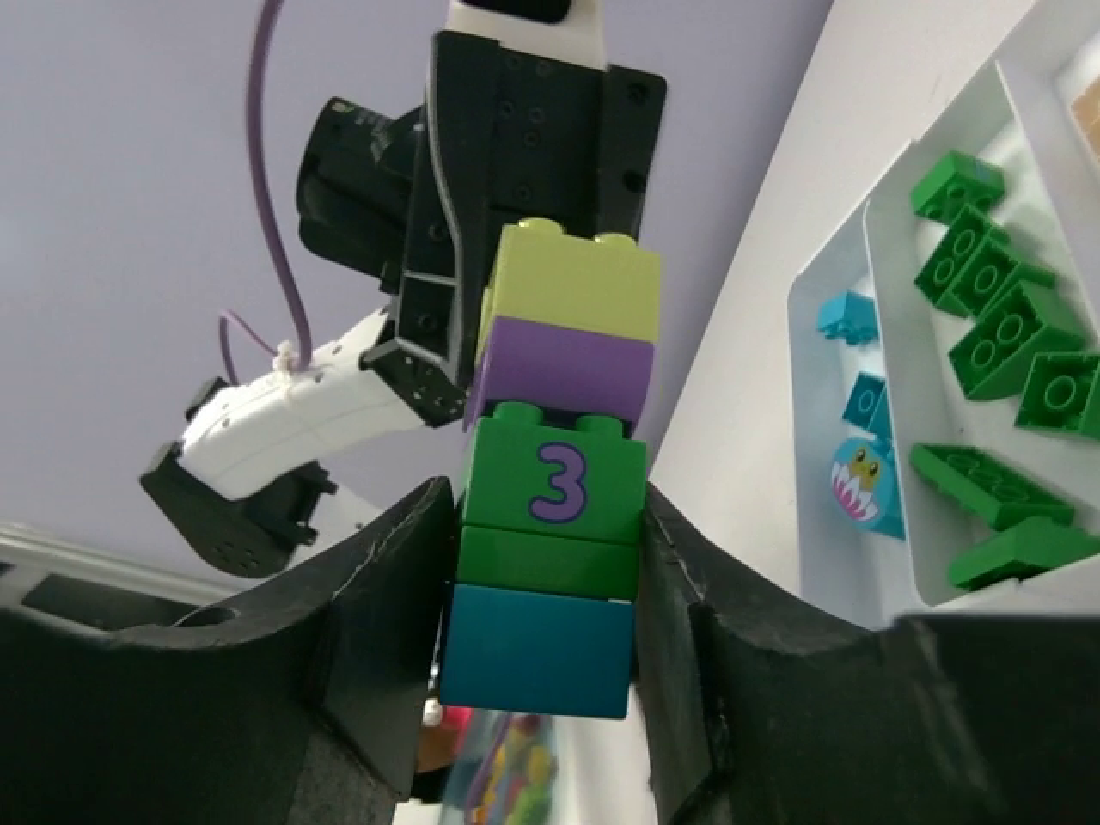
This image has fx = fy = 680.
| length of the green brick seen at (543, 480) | 1.3 inches. |
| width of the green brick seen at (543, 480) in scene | 0.8 inches. |
